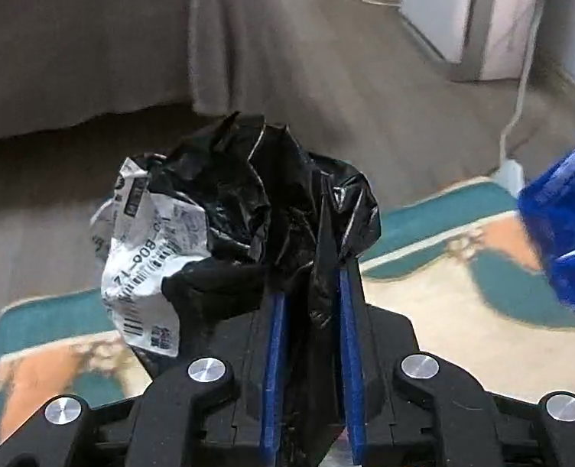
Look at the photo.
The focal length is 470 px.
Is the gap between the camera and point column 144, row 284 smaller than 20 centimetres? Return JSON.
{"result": true}
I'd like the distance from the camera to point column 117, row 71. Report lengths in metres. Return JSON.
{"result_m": 0.693}
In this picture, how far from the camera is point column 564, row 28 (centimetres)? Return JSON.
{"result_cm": 93.2}
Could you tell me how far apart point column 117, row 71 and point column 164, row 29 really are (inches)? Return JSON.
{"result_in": 4.3}
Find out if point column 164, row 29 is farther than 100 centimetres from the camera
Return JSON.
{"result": false}
